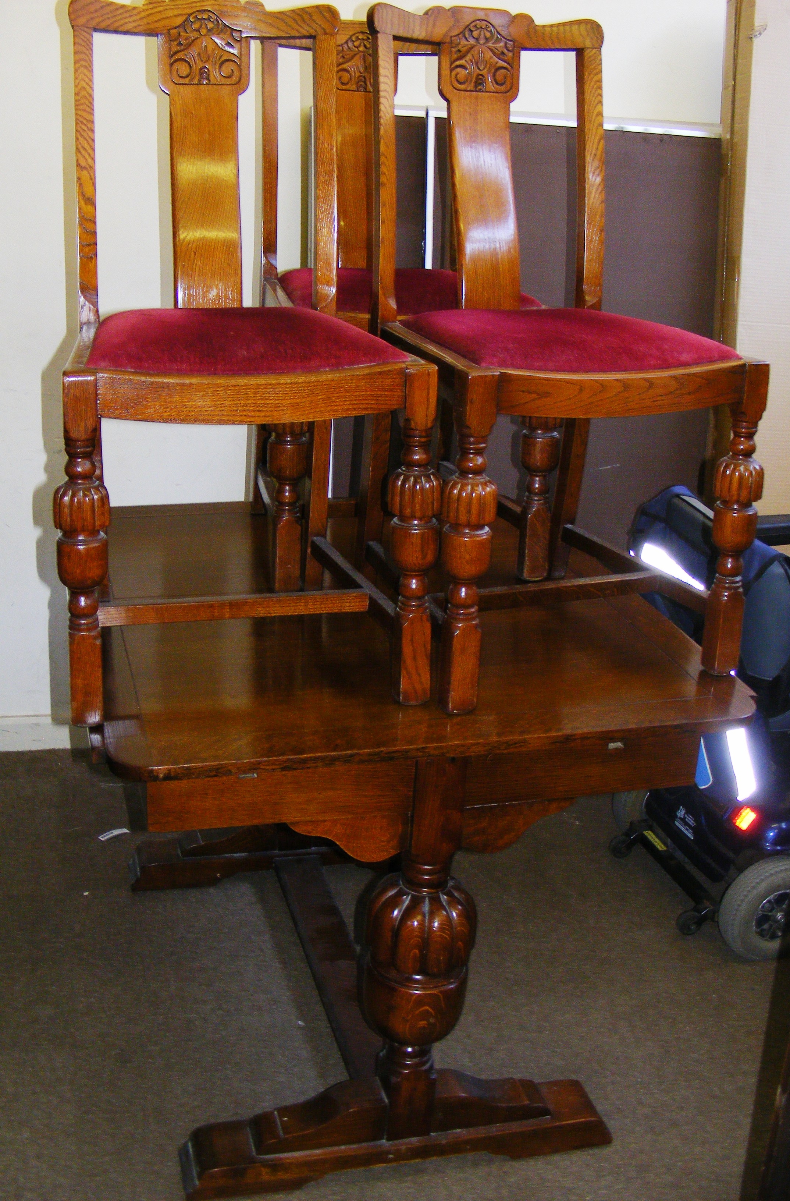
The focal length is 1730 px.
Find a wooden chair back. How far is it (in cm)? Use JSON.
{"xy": [347, 141], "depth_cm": 291.8}
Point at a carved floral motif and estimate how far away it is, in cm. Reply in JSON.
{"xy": [205, 50], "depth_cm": 241.2}
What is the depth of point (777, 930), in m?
2.656
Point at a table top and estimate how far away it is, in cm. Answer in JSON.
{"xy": [348, 668], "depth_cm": 220.9}
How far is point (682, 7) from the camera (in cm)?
326.7
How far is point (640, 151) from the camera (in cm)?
324.5
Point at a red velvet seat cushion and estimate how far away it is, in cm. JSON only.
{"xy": [566, 340], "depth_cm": 215.1}
